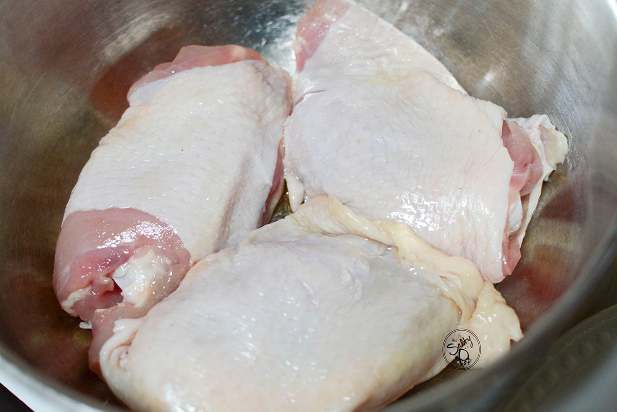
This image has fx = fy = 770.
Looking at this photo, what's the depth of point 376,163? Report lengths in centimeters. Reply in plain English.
Point 376,163 is at a depth of 30.1 cm.
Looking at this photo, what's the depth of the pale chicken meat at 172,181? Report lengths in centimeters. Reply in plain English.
The pale chicken meat at 172,181 is at a depth of 30.0 cm.
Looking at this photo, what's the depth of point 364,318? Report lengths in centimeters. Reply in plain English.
Point 364,318 is at a depth of 26.1 cm.
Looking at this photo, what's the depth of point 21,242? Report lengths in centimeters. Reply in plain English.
Point 21,242 is at a depth of 31.2 cm.
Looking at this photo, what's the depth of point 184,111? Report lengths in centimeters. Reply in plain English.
Point 184,111 is at a depth of 31.4 cm.
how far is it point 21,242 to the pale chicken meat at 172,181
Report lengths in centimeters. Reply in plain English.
The 3D distance between point 21,242 and the pale chicken meat at 172,181 comes to 6.9 cm.
